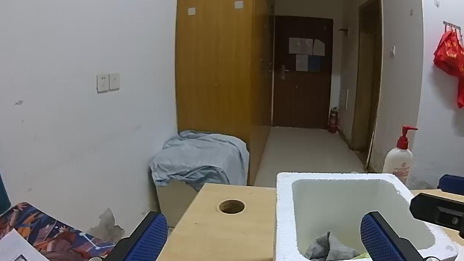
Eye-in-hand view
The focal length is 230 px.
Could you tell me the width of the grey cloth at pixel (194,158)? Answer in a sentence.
For the grey cloth at pixel (194,158), the width is 0.66 m.
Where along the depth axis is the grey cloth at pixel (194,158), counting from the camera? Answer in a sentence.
The distance from the camera to the grey cloth at pixel (194,158) is 1.40 m.
